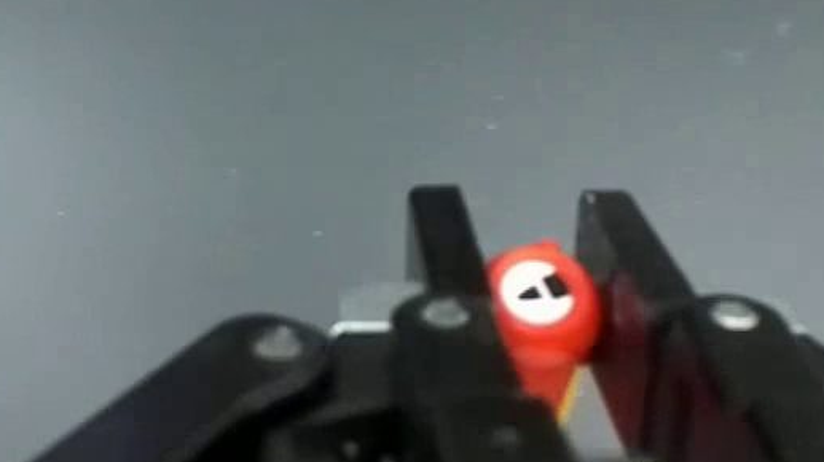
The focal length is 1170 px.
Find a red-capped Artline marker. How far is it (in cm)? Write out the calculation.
Pixel: (542, 290)
Opposite edges: (526, 246), (571, 383)
Size in the image = √((571 − 526)² + (383 − 246)²) = 144 px
Actual size ≈ 1.9 cm
Distance = focal length × actual size / size in the image = 1170 × 1.9 / 144 = 15.4 cm
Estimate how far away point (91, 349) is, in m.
0.444
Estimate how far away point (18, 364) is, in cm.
43.9
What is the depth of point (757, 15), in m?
0.513
